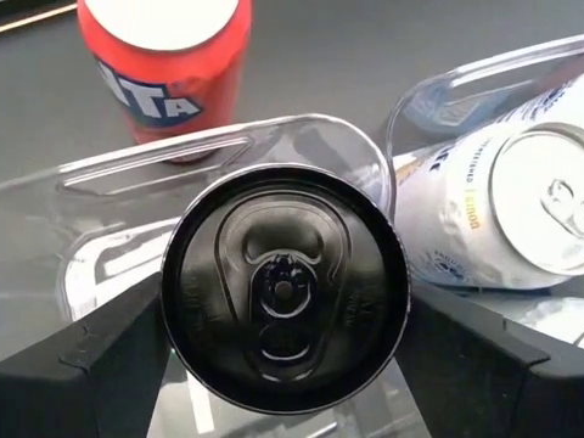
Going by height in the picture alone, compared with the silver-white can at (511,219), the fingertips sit lower.
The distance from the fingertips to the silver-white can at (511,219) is 8.8 cm.
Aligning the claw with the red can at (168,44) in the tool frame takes 3.5 cm to the left and 6.6 cm up.
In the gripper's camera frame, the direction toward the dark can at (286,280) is up.
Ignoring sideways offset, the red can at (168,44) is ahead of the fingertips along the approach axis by 4.6 cm.
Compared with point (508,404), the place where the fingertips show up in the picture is higher.
